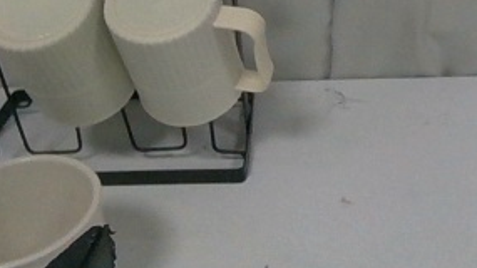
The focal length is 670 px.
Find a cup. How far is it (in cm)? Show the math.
Position in the image: (173, 25)
Edges: (126, 64), (246, 10)
Size in the image = √((246 - 126)² + (64 - 10)²) = 132 px
Actual size ≈ 8.6 cm
Depth = focal length · actual size / size in the image = 670 · 8.6 / 132 = 43.7 cm
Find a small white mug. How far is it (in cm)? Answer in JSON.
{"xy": [9, 218], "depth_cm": 41.4}
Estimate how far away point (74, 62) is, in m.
0.43
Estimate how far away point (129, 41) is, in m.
0.41
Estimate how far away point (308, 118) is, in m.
0.59
